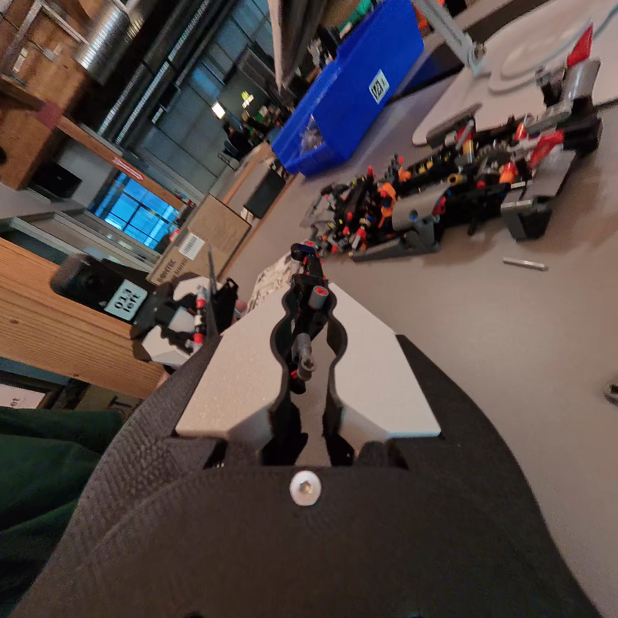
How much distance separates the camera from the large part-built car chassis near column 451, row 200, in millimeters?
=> 199 millimeters.
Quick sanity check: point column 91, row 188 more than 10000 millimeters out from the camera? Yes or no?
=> No.
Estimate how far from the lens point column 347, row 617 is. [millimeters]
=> 36 millimeters.
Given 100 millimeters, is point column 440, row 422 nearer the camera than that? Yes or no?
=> Yes.
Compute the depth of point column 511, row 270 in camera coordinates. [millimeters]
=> 167 millimeters.
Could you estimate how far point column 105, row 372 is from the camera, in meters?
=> 0.640 meters.
